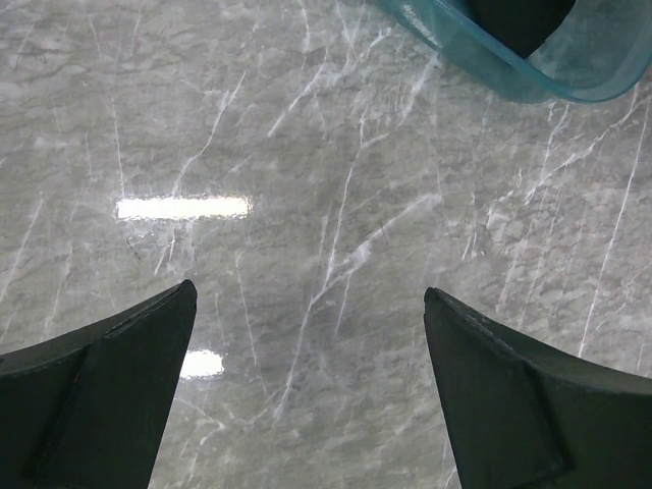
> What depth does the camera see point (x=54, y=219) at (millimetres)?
311 millimetres.
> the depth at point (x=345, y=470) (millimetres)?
359 millimetres.
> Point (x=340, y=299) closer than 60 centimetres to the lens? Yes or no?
Yes.
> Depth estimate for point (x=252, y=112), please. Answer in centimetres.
34.2 centimetres.
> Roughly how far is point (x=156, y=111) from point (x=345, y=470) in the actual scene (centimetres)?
35.3 centimetres.
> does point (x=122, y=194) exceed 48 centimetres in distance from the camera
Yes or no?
No.
